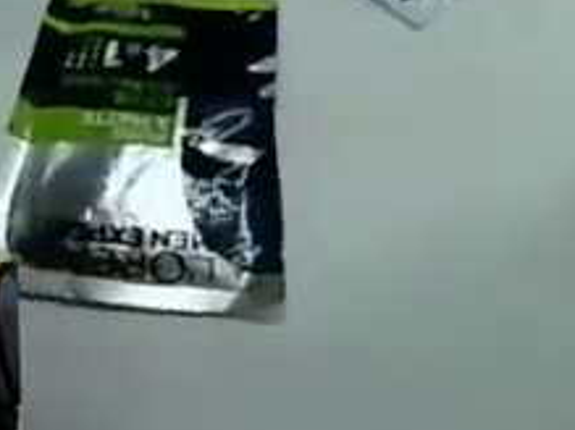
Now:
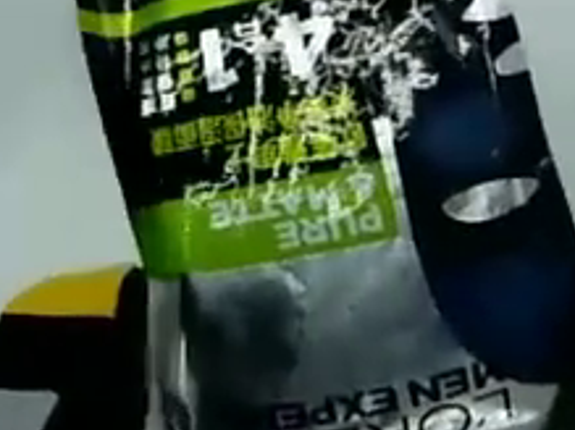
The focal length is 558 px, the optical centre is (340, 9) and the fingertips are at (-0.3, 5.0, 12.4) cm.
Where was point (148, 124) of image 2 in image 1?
[64, 70]
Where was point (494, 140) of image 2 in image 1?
[242, 123]
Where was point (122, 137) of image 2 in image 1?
[45, 72]
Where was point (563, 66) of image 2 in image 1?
[297, 105]
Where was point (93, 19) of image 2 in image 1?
[53, 19]
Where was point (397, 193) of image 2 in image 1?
[178, 131]
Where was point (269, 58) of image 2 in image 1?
[138, 60]
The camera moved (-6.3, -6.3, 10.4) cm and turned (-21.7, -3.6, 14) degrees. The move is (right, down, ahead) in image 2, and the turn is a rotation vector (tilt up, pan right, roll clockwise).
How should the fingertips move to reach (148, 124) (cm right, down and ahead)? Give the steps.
Match in image 1: (64, 70)
Lens distortion: noticeable, but triangulation still works here
Without the rotation = (64, 70) rotated by (21.7, 3.6, -14) degrees = (101, -81)
Parallax in y = -81 - 124 = -205 px
Pixels from centre = -81 - 9 = -90 px
Depth = (focal length * move down - pixels from centre * move ahead) / parallax = (558 * (-6.3) - (-90) * 10.4) / (-205) = (-3515.4 - (-936)) / (-205) = -2579.4 / (-205) = 12.6 cm
Right of the camera ≈ -4.6 cm
Down from the camera ≈ 2.7 cm
Offset = (right, down, depth) - fingertips = (-4.6, 2.7, 12.6) - (-0.3, 5.0, 12.4) = (-4.3, -2.3, 0.2) cm
Would the fingertips close on that exact spot? no
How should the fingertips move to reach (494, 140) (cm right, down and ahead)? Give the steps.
Match in image 1: (242, 123)
Lens distortion: small
Without the rotation = (242, 123) rotated by (21.7, 3.6, -14) degrees = (283, -73)
Parallax in y = -73 - 140 = -213 px
Pixels from centre = -73 - 9 = -82 px
Depth = (focal length * move down - pixels from centre * move ahead) / parallax = (558 * (-6.3) - (-82) * 10.4) / (-213) = (-3515.4 - (-852.8)) / (-213) = -2662.6 / (-213) = 12.5 cm
Right of the camera ≈ 3.6 cm
Down from the camera ≈ 3.1 cm
Offset = (right, down, depth) - fingertips = (3.6, 3.1, 12.5) - (-0.3, 5.0, 12.4) = (3.9, -1.9, 0.1) cm
Would the fingertips close on that exact spot? no
